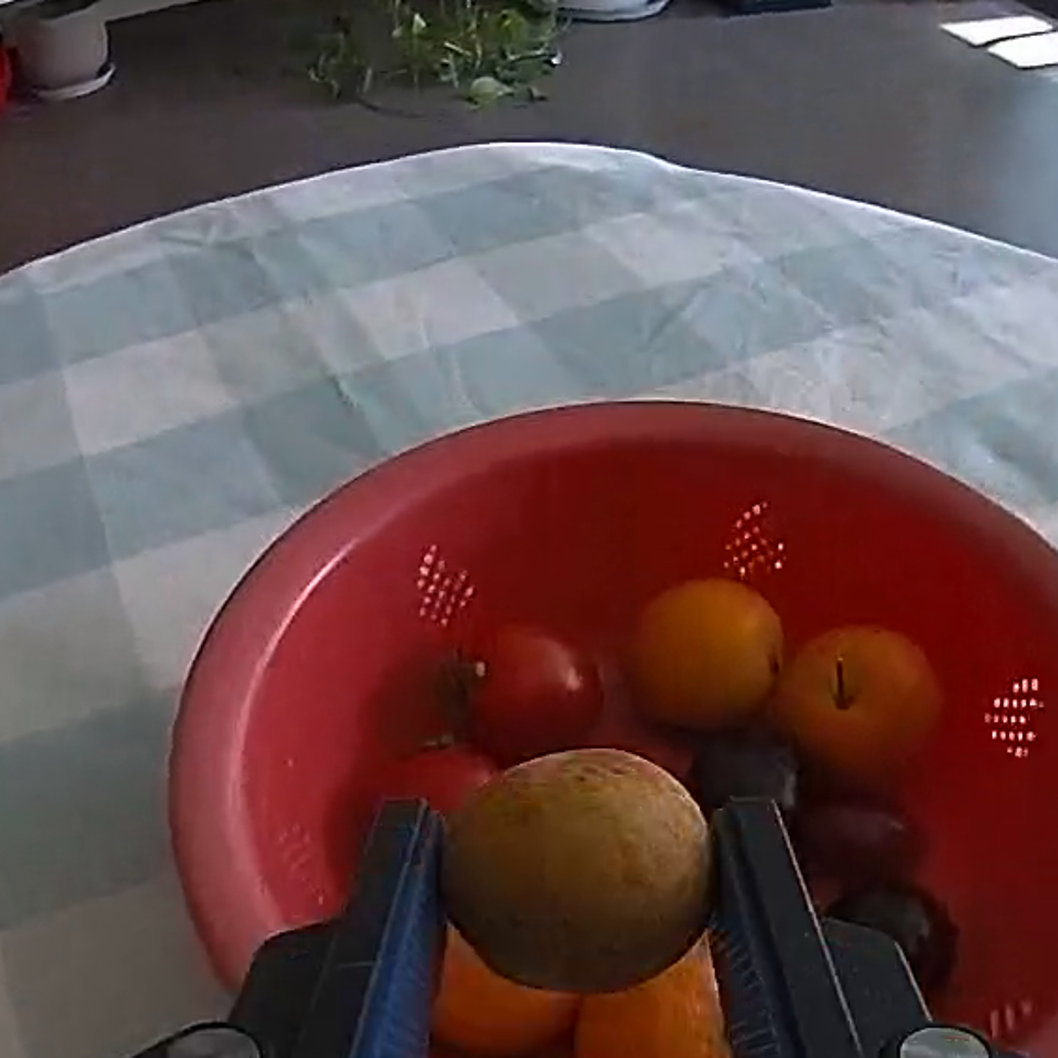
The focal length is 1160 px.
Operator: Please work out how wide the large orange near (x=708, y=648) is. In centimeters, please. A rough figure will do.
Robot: 4
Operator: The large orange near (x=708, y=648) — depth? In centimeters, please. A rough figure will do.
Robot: 27
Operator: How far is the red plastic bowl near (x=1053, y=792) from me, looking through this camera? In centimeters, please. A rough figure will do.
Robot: 23
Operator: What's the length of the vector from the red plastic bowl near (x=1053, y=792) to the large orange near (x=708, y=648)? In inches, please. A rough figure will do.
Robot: 3
